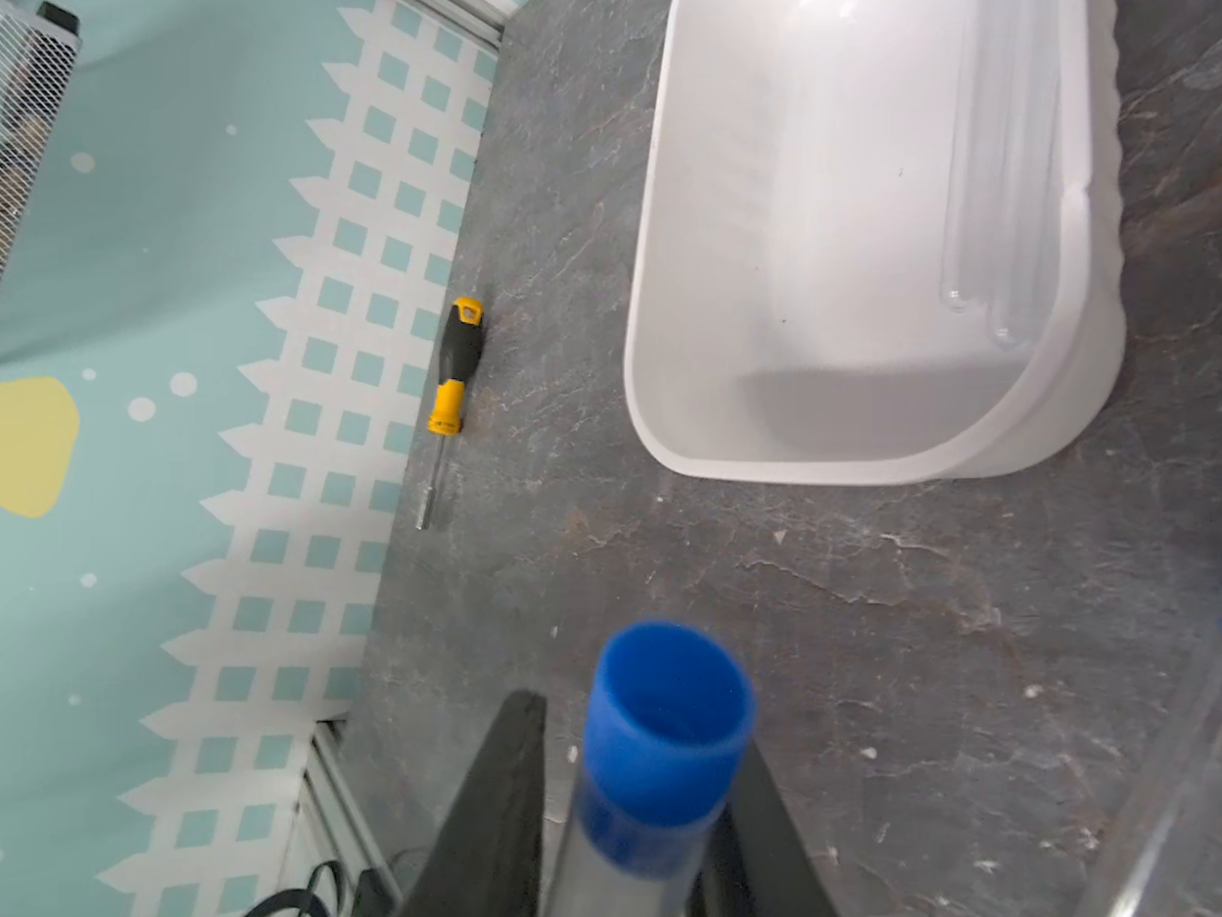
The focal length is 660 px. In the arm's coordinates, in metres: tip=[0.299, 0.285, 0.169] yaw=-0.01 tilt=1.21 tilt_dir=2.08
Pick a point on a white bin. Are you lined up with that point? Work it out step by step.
White bin: at (751, 204)
Spot straight below the gripper: (1066, 744)
Offset right in the picture: about -0.068 m
Offset up in the picture: about 0.210 m
Picture right, in the arm's axes = (cos(yaw), sin(yaw)) = (cos(-0.01), sin(-0.01)) = (1.000, -0.010)
Picture up, in the arm's axes = (-sin(yaw), cos(yaw)) = (0.010, 1.000)
Move = offset right * picture right + offset up * picture up = -0.068 * (1.000, -0.010) + 0.210 * (0.010, 1.000) = (-0.066, 0.211) m
Target = tip + move = (0.299, 0.285) + (-0.066, 0.211) = (0.233, 0.496) m
Distance to move = sqrt((-0.066)^2 + 0.211^2) = 0.221 m
Lined up (within 0.02 m)? 0.221 >= 0.02, so no
